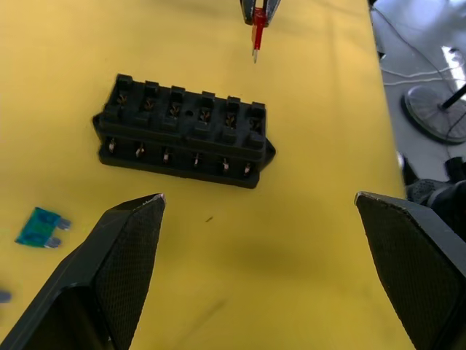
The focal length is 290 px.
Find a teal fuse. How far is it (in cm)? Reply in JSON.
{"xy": [36, 233], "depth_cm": 13.5}
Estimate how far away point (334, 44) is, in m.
0.27
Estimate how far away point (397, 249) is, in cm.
7.8
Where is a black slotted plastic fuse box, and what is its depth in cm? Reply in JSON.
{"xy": [177, 131], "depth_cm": 15.3}
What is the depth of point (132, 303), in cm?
7.2
